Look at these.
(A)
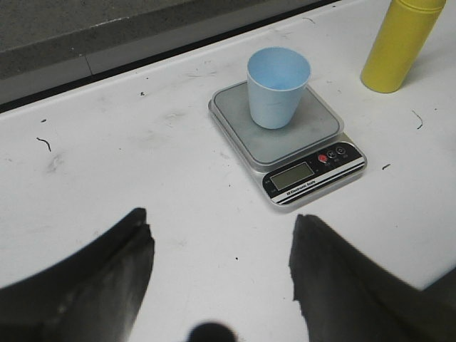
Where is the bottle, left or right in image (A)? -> Right
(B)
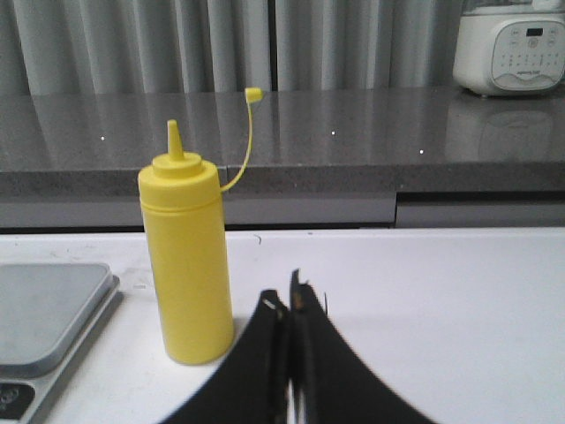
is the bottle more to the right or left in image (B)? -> Left
